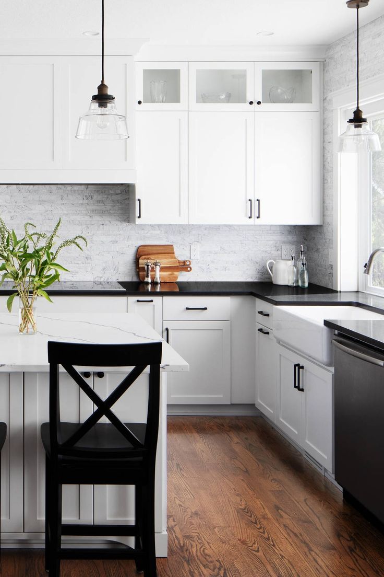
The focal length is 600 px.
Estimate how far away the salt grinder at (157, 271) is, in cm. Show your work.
Endpoints: (157, 261), (157, 284)
Physical span ≈ 17.9 cm
Span in the image = 284 - 261 = 23 px
Depth = focal length × physical span / span in the image = 600 × 17.9 / 23 = 467.0 cm
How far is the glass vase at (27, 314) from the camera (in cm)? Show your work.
Endpoints: (29, 298), (29, 334)
Physical span ≈ 16.8 cm
Span in the image = 334 - 298 = 36 px
Depth = focal length × physical span / span in the image = 600 × 16.8 / 36 = 280.0 cm
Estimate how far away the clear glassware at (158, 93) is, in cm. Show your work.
Endpoints: (158, 80), (158, 103)
Physical span ≈ 17.0 cm
Span in the image = 103 - 80 = 23 px
Depth = focal length × physical span / span in the image = 600 × 17.0 / 23 = 443.5 cm
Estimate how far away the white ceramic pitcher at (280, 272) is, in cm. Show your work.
Endpoints: (279, 259), (279, 285)
Physical span ≈ 19.7 cm
Span in the image = 285 - 259 = 26 px
Depth = focal length × physical span / span in the image = 600 × 19.7 / 26 = 454.6 cm
